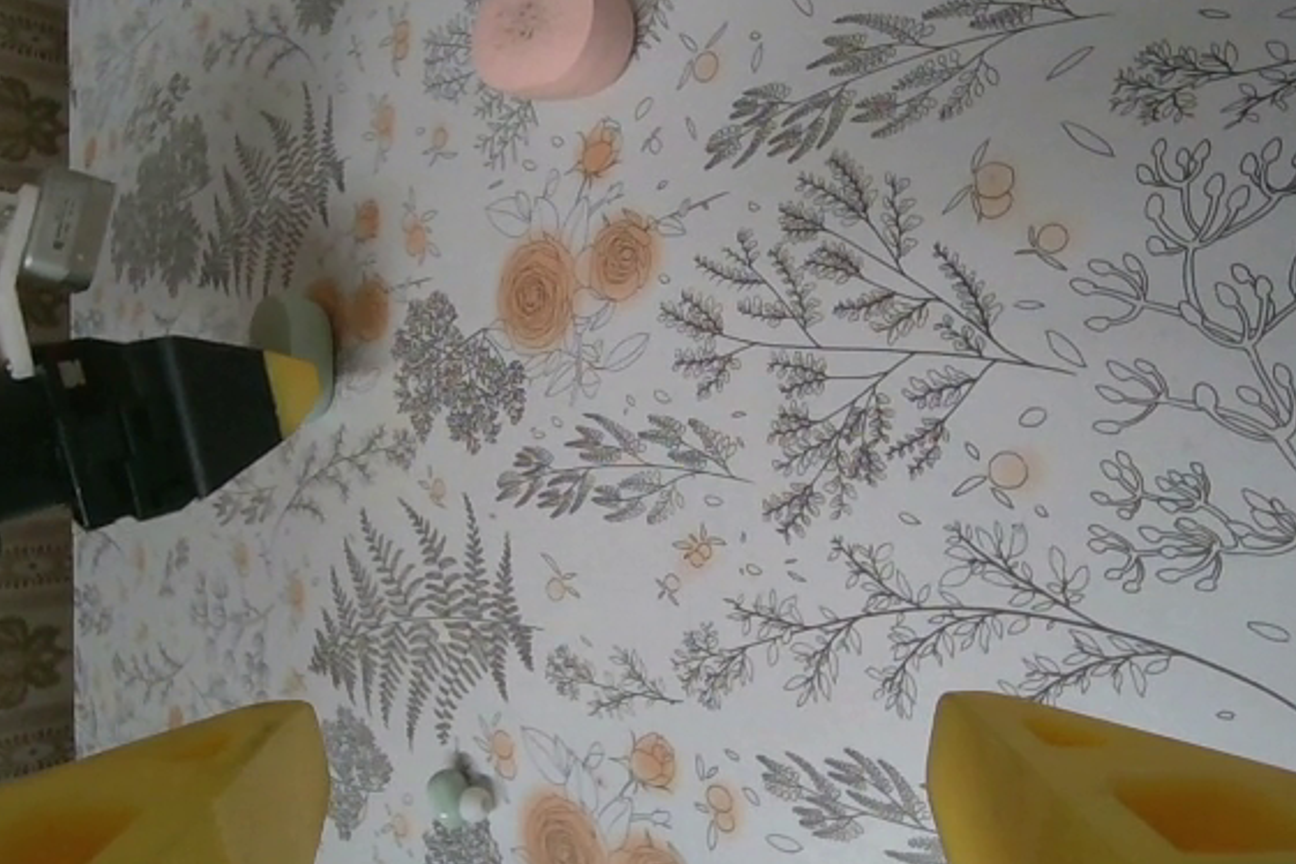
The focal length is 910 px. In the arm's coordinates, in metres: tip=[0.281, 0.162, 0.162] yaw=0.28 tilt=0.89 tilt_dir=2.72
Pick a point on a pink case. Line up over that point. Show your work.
Pink case: pixel (553, 28)
Where the gripper would land: (1077, 587)
Gap right in the image ≈ -0.132 m
Gap up in the image ≈ 0.167 m
Image right, in the arm's axes = (cos(yaw), sin(yaw)) = (cos(0.28), sin(0.28)) = (0.961, 0.276)
Image up, in the arm's axes = (-sin(yaw), cos(yaw)) = (-0.276, 0.961)
Move = gap right × image right + gap up × image up = -0.132 × (0.961, 0.276) + 0.167 × (-0.276, 0.961) = (-0.173, 0.124) m
New position = tip + move = (0.281, 0.162) + (-0.173, 0.124) = (0.108, 0.286) m
Length of the move = √((-0.173)² + 0.124²) = 0.213 m
Lined up before moving (within 0.02 m)? 0.213 ≥ 0.02, so no
